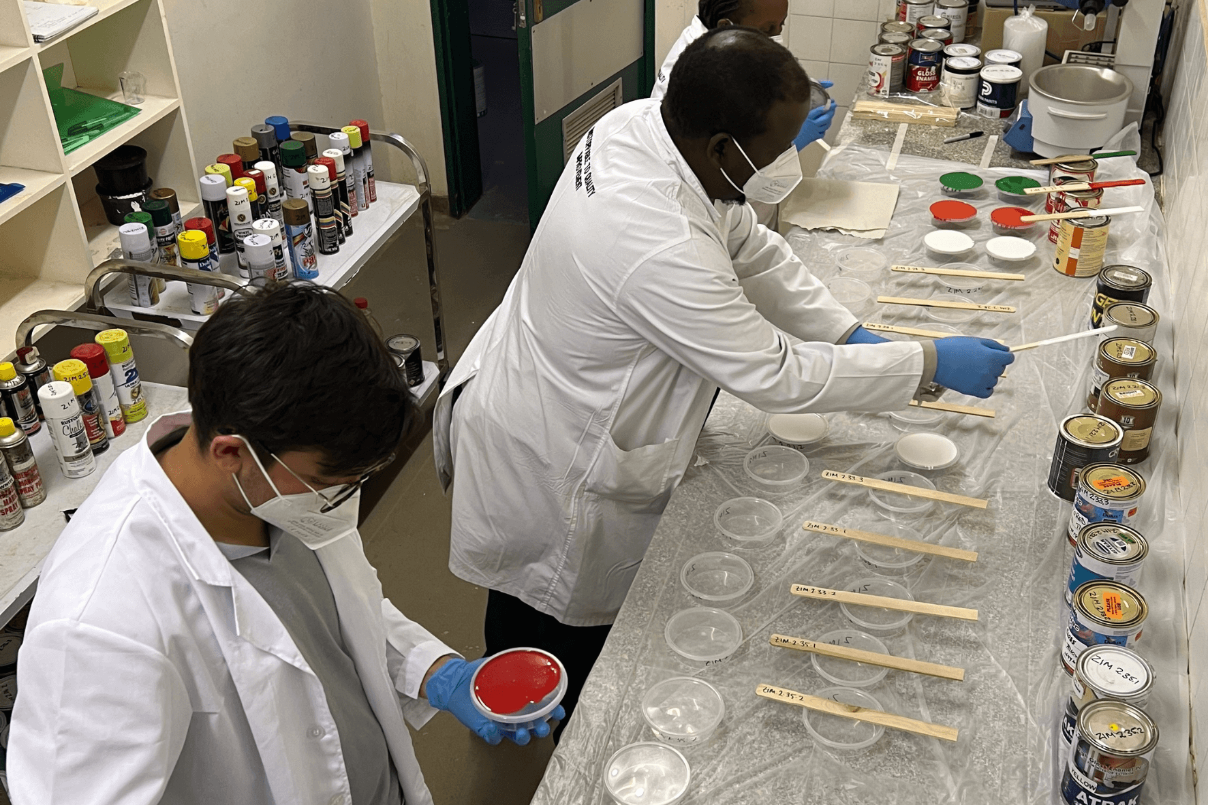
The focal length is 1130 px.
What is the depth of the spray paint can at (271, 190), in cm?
352.7
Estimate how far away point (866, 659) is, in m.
1.903
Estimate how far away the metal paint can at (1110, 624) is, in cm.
177.1
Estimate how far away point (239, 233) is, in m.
3.363
